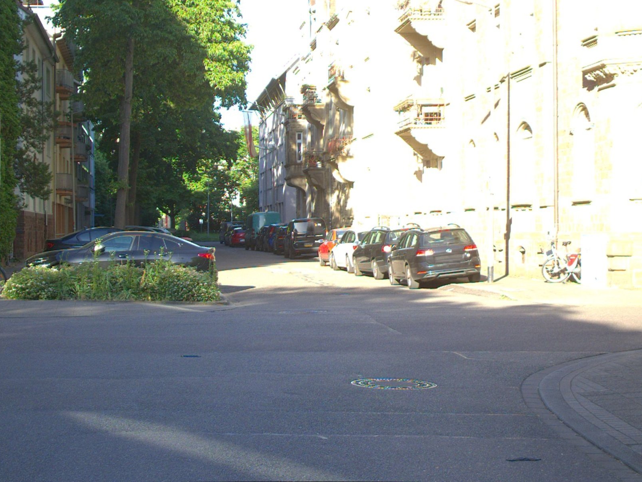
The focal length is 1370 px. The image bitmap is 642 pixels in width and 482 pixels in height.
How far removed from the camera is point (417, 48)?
173 ft

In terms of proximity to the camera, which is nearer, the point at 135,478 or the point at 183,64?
the point at 135,478

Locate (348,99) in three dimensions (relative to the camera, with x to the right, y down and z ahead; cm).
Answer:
(136, -686, 6691)

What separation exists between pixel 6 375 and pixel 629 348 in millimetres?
7311

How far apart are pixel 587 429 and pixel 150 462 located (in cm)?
347

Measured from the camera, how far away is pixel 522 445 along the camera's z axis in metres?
9.25

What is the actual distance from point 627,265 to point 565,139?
17.2 feet

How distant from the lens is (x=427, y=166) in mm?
51061

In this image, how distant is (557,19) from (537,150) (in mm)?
4161

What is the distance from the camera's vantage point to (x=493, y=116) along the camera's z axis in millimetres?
40826

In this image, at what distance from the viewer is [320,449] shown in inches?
352

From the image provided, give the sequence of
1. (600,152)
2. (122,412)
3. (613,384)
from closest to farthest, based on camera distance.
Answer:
(122,412)
(613,384)
(600,152)

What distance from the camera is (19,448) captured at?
8.81 metres

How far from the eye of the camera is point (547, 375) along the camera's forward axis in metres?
13.5

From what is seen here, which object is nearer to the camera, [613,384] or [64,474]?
[64,474]

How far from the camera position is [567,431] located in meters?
10.1

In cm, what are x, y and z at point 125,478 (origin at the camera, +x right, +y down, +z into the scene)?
(-111, 135, 782)

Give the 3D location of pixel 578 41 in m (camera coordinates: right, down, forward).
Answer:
(6.06, -4.66, 32.39)

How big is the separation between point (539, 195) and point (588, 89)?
16.3 feet

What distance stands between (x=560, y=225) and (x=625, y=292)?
5732 millimetres

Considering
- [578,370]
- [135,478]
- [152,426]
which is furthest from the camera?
[578,370]

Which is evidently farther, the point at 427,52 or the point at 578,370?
the point at 427,52

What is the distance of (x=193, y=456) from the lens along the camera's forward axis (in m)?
8.62
